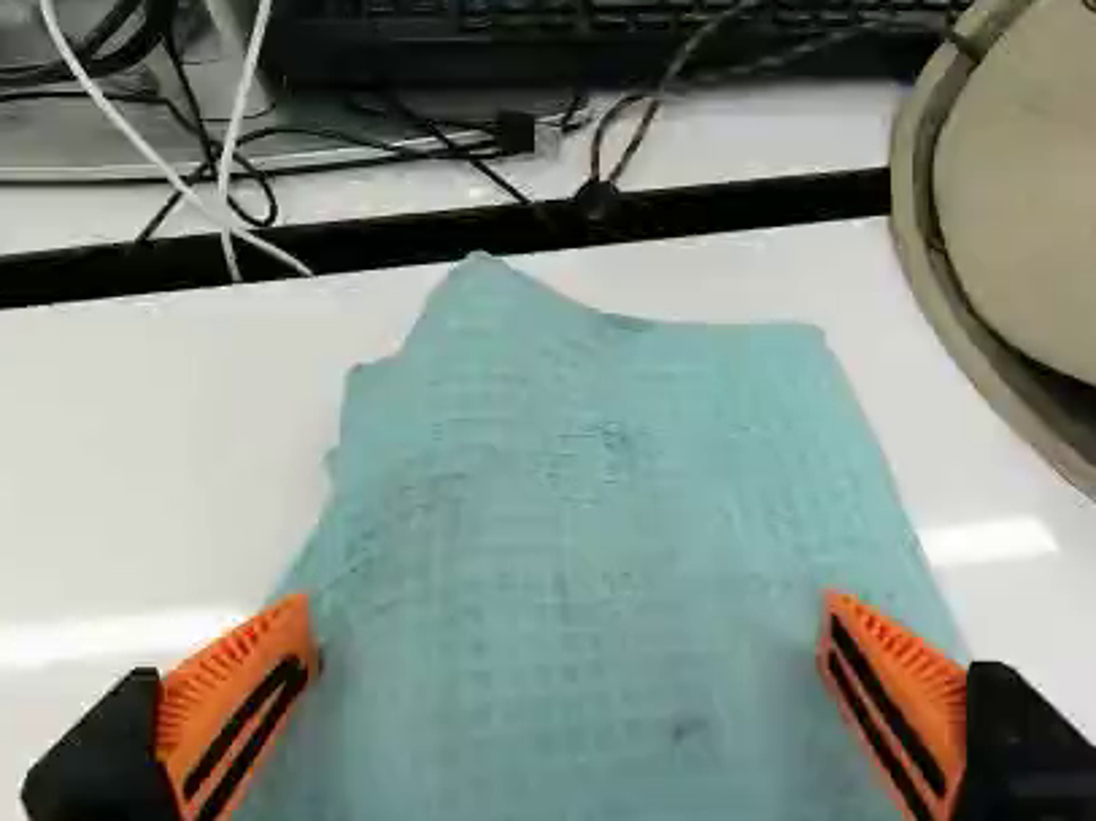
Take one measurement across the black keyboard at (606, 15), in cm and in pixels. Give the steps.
Physical size ≈ 32.9 cm
Endpoints: (273, 18), (959, 13)
Apparent size = sqrt((959 - 273)^2 + (18 - 13)^2) = 686 px
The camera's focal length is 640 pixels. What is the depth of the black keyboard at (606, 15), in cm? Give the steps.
Distance from the camera = focal length * physical size / apparent size = 640 * 32.9 / 686 = 30.7 cm
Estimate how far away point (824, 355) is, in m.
0.232
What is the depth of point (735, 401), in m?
0.215
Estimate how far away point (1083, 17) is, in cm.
29.7
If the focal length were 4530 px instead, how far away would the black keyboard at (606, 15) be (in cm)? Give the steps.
Distance from the camera = focal length * physical size / apparent size = 4530 * 32.9 / 686 = 217.3 cm
